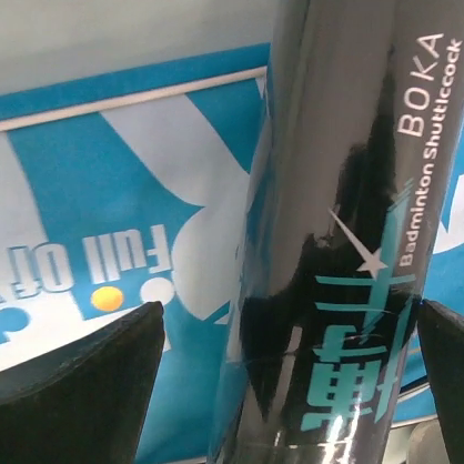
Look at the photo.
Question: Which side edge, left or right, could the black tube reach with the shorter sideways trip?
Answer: right

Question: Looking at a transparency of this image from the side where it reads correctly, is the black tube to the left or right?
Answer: right

